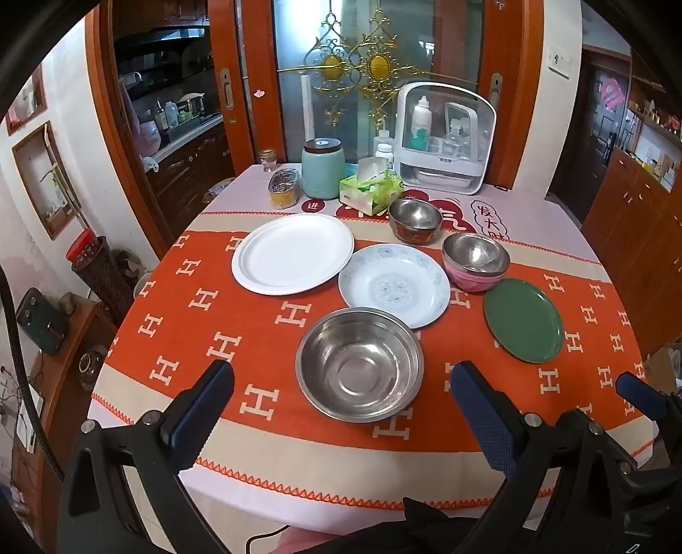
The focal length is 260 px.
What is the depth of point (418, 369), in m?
0.290
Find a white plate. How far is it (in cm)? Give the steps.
Pixel: (293, 254)
Edges: (234, 276), (351, 231)
Apparent size = √((351 - 234)² + (276 - 231)²) = 125 px
Actual size ≈ 23.1 cm
Depth = focal length · actual size / apparent size = 260 · 23.1 / 125 = 48.0 cm
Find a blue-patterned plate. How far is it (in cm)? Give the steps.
Pixel: (394, 285)
Edges: (347, 265), (449, 301)
Apparent size = √((449 - 347)² + (301 - 265)²) = 108 px
Actual size ≈ 17.8 cm
Depth = focal length · actual size / apparent size = 260 · 17.8 / 108 = 42.9 cm
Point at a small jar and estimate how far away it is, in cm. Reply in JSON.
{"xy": [283, 187], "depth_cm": 58.5}
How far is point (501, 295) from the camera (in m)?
0.405
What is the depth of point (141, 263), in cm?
127.1
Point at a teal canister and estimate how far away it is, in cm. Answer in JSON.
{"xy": [322, 168], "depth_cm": 56.0}
